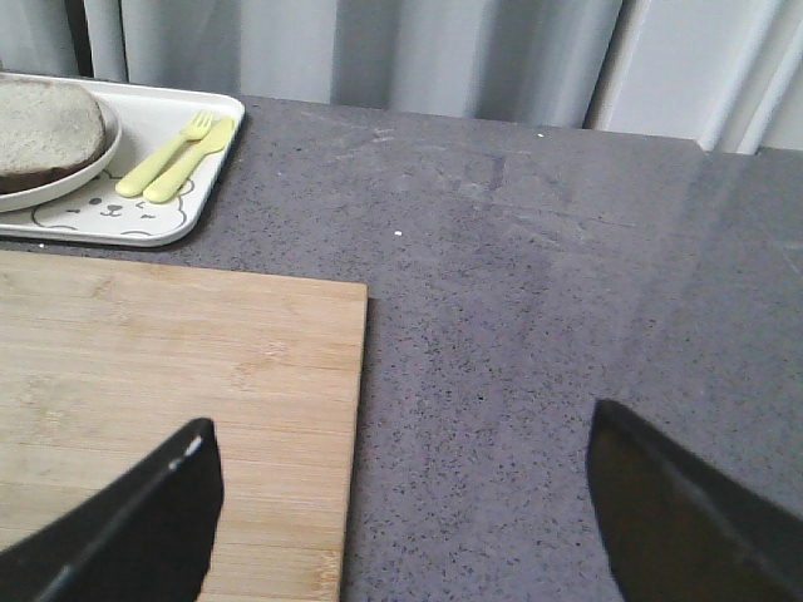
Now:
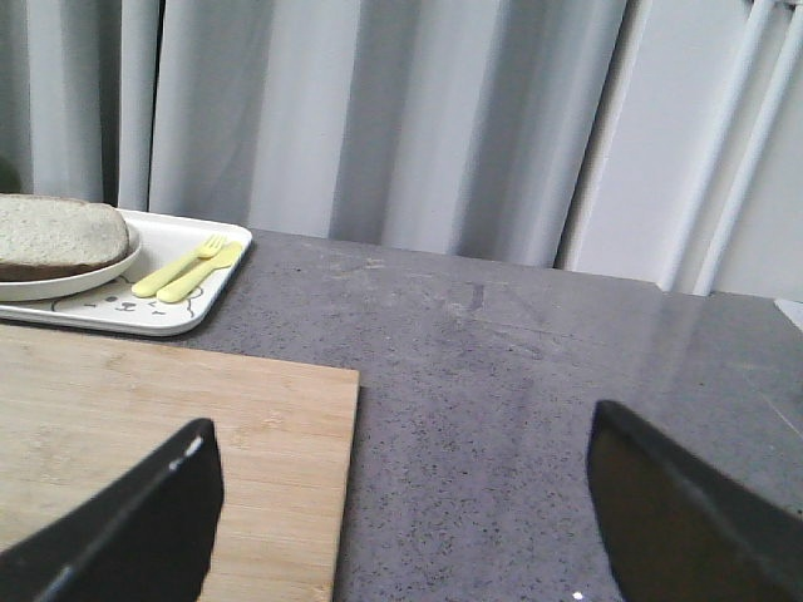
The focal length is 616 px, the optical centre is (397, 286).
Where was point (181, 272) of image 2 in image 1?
[168, 162]
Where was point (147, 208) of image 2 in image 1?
[126, 75]
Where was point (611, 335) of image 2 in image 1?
[644, 214]
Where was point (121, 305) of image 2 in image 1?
[106, 208]
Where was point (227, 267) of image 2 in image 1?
[219, 151]
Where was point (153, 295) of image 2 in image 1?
[140, 194]
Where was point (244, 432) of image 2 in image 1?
[245, 369]
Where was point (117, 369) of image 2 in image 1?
[106, 297]
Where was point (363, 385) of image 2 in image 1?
[372, 296]
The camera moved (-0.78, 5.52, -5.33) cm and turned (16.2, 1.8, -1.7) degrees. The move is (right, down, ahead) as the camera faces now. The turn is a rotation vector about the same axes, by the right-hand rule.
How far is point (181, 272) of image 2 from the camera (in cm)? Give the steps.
In image 1: (168, 162)
Lens distortion: small
With the camera's turn undone = (168, 162) rotated by (-16.2, -1.8, 1.7) degrees = (151, 331)
Shift in y = 331 - 272 = 59 px
Pixels from centre = 331 - 286 = 45 px
Depth = (focal length * move down - pixels from centre * move ahead) / shift = (616 * 5.52 - 45 * (-5.33)) / 59 = (3400.32 - (-239.85)) / 59 = 3640.17 / 59 = 61.7 cm
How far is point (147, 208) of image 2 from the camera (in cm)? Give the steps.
In image 1: (126, 75)
Lens distortion: small
With the camera's turn undone = (126, 75) rotated by (-16.2, -1.8, 1.7) degrees = (122, 248)
Shift in y = 248 - 208 = 40 px
Pixels from centre = 248 - 286 = -38 px
Depth = (focal length * move down - pixels from centre * move ahead) / shift = (616 * 5.52 - (-38) * (-5.33)) / 40 = (3400.32 - 202.54) / 40 = 3197.78 / 40 = 79.9 cm
